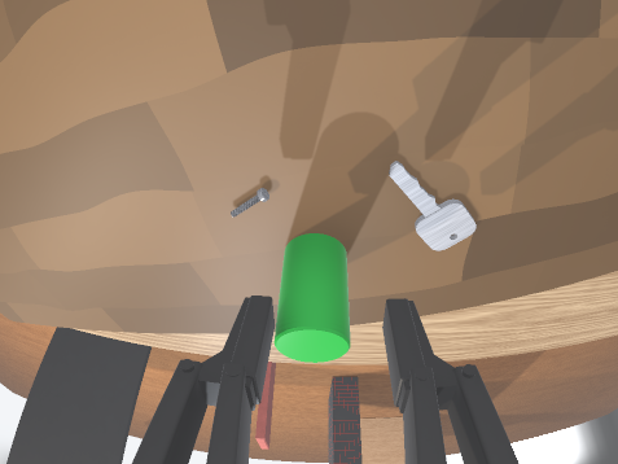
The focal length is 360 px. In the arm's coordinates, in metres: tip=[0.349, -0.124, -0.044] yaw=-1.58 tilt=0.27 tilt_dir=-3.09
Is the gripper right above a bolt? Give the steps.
Bolt: at (251, 201)
Spot straight below the gripper: (329, 238)
Offset right in the image ≈ -0.033 m
Offset up in the image ≈ 0.026 m
Image right, in the arm's axes = (cos(yaw), sin(yaw)) = (cos(-1.58), sin(-1.58)) = (-0.009, -1.000)
Image up, in the arm's axes = (-sin(yaw), cos(yaw)) = (1.000, -0.009)
Move = offset right × image right + offset up × image up = -0.033 × (-0.009, -1.000) + 0.026 × (1.000, -0.009) = (0.026, 0.033) m
Goal = tip + move = (0.349, -0.124) + (0.026, 0.033) = (0.375, -0.091) m
Distance to move = √(0.026² + 0.033²) = 0.042 m
Lined up (within 0.02 m)? 0.042 ≥ 0.02, so no
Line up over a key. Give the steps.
Key: at (434, 214)
Spot straight below the gripper: (329, 238)
Offset right in the image ≈ 0.046 m
Offset up in the image ≈ 0.018 m
Image right, in the arm's axes = (cos(yaw), sin(yaw)) = (cos(-1.58), sin(-1.58)) = (-0.009, -1.000)
Image up, in the arm's axes = (-sin(yaw), cos(yaw)) = (1.000, -0.009)
Move = offset right × image right + offset up × image up = 0.046 × (-0.009, -1.000) + 0.018 × (1.000, -0.009) = (0.018, -0.046) m
Goal = tip + move = (0.349, -0.124) + (0.018, -0.046) = (0.367, -0.170) m
Distance to move = √(0.018² + (-0.046)²) = 0.049 m
Lined up to begin with (within 0.02 m)? 0.049 ≥ 0.02, so no
